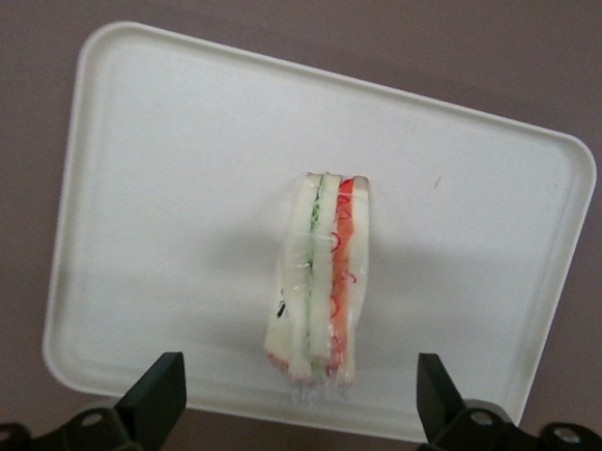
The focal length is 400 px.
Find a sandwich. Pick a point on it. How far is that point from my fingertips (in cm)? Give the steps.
Where the fingertips would meet: at (304, 360), depth ~ 16.3 cm
Sandwich: at (322, 277), depth ~ 23.9 cm
Ahead = object depth - fingertip depth = 23.9 - 16.3 = 7.6 cm
Right of the fingertips ~ 0.5 cm
Down from the fingertips ~ -2.5 cm
Total distance = sqrt(ahead**2 + right**2 + down**2) = sqrt(7.6**2 + 0.5**2 + (-2.5)**2) = 8.0 cm
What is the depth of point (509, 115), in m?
0.300
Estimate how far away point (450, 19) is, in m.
0.286
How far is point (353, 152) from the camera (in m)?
0.294
